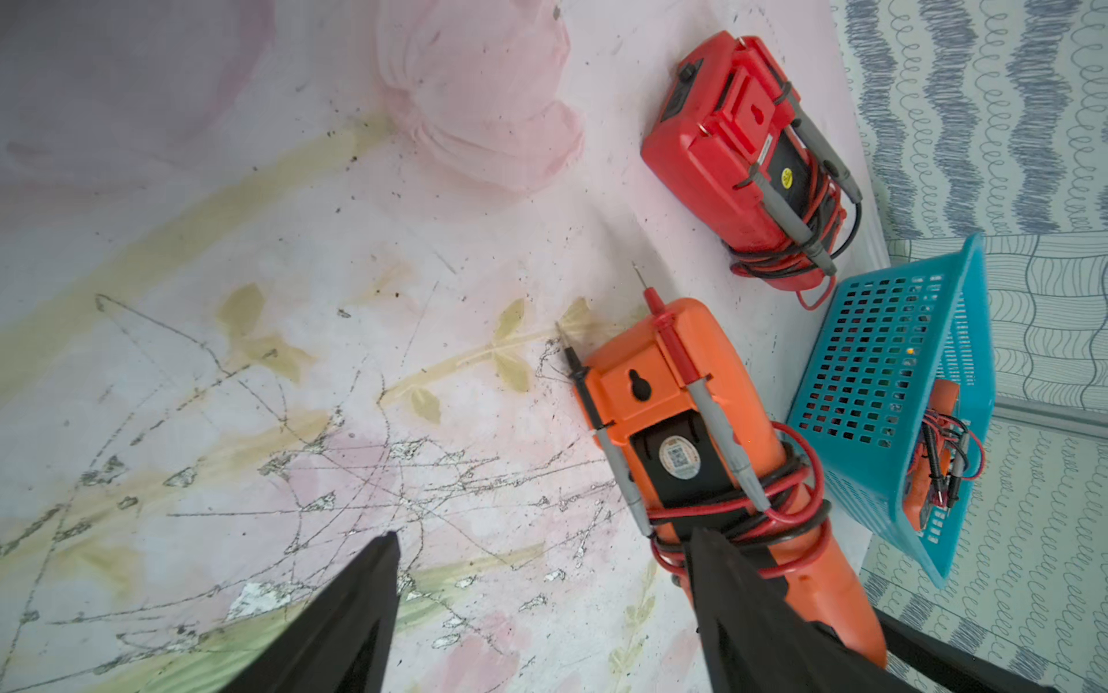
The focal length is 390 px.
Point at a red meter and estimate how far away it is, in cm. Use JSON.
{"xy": [736, 150], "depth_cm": 22.5}
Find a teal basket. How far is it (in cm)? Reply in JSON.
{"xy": [906, 333], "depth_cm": 36.0}
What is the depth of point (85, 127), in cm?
12.0
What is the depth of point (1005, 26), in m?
0.342
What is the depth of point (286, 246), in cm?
15.2
